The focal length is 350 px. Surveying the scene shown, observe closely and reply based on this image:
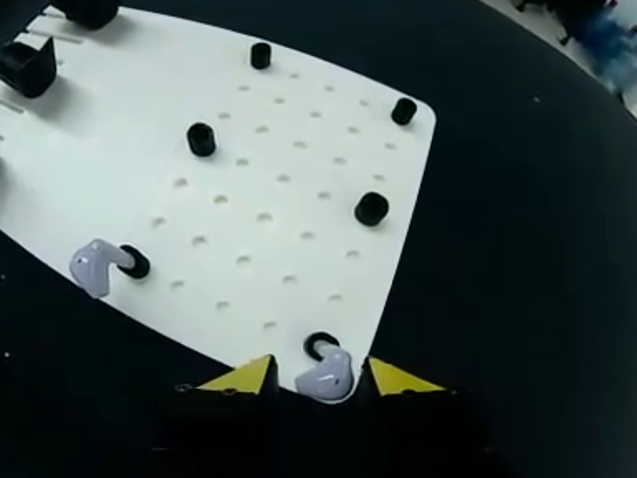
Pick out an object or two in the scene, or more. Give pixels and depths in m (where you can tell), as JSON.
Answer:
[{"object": "black ring-shaped peg", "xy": [323, 346]}, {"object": "small lavender earbud", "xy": [326, 384], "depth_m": 0.091}]

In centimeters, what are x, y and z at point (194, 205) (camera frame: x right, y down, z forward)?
(-5.3, -1.4, 14.1)

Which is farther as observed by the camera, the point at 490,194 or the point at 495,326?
the point at 490,194

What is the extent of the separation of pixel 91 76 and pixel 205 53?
0.226 feet

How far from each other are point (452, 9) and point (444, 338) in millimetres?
267

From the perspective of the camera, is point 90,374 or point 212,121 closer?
point 90,374

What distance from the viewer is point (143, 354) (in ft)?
0.415

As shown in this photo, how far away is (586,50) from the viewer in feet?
5.747

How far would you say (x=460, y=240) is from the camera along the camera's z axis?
0.166 meters

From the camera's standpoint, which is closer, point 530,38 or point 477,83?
point 477,83

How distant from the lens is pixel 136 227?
134mm

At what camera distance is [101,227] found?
13.2 cm

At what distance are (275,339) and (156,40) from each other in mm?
178

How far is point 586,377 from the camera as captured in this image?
15.4 centimetres

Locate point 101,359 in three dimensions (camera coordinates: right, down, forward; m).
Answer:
(-0.092, 0.052, 0.122)

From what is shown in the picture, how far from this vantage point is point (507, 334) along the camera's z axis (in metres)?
0.154

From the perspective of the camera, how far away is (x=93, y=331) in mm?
125

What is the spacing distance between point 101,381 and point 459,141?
221 millimetres
